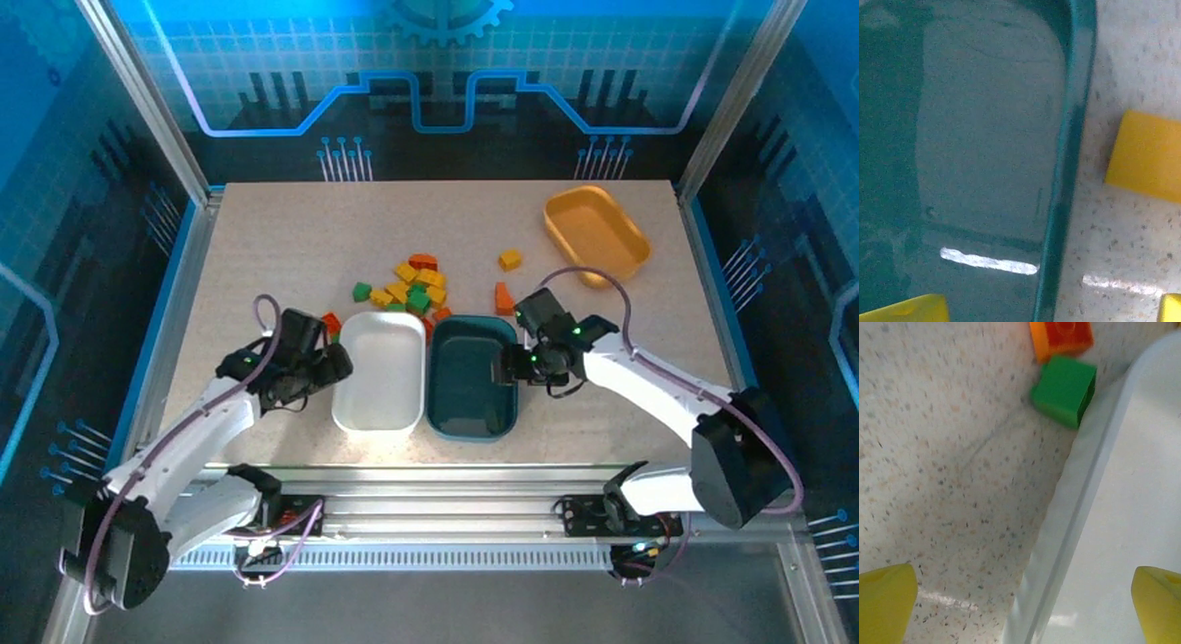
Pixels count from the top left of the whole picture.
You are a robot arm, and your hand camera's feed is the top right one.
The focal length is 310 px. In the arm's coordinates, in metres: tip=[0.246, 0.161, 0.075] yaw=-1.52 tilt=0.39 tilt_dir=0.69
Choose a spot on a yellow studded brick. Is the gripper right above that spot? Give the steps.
Yellow studded brick: pixel (1162, 158)
Spot straight below the gripper: (1082, 244)
Error right in the picture: about 0.034 m
Error up in the picture: about 0.042 m
Picture right, in the arm's axes = (cos(yaw), sin(yaw)) = (cos(-1.52), sin(-1.52)) = (0.051, -0.999)
Picture up, in the arm's axes = (-sin(yaw), cos(yaw)) = (0.999, 0.051)
Move = error right * picture right + error up * picture up = 0.034 * (0.051, -0.999) + 0.042 * (0.999, 0.051) = (0.044, -0.032) m
New position = tip + move = (0.246, 0.161) + (0.044, -0.032) = (0.290, 0.129) m
Distance to move = sqrt(0.044^2 + (-0.032)^2) = 0.054 m
Lined up (within 0.02 m)? 0.054 >= 0.02, so no
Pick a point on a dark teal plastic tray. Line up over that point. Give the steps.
Dark teal plastic tray: pixel (950, 158)
Spot straight below the gripper: (1082, 244)
Error right in the picture: about -0.068 m
Error up in the picture: about 0.043 m
Picture right, in the arm's axes = (cos(yaw), sin(yaw)) = (cos(-1.52), sin(-1.52)) = (0.051, -0.999)
Picture up, in the arm's axes = (-sin(yaw), cos(yaw)) = (0.999, 0.051)
Move = error right * picture right + error up * picture up = -0.068 * (0.051, -0.999) + 0.043 * (0.999, 0.051) = (0.039, 0.070) m
New position = tip + move = (0.246, 0.161) + (0.039, 0.070) = (0.285, 0.231) m
Distance to move = sqrt(0.039^2 + 0.070^2) = 0.080 m
Already lined up (within 0.02 m)? 0.080 >= 0.02, so no
